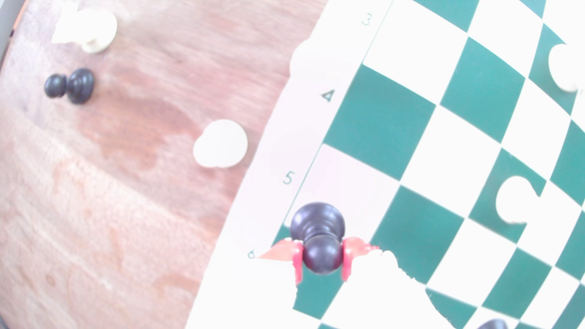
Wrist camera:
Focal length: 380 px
Give the depth of the spot at (473, 201) relative to the camera. (in centimeters) Leave out the unit.
15.6
does the spot at (243, 91) sit further than 30 centimetres away from the lens
no
Give the depth of the spot at (533, 205) relative to the camera. (in centimeters) Leave out the unit.
13.4
What is the depth value of the spot at (404, 104)? (in centimeters) Leave out the unit.
15.0
Camera distance of the spot at (451, 306)? (in centimeters) Leave out the unit.
16.6
What's the range from the camera to the spot at (430, 171)? (in centimeters) Leave out the unit.
15.5
The spot at (541, 123) — depth? (in centimeters) Leave out the unit.
14.9
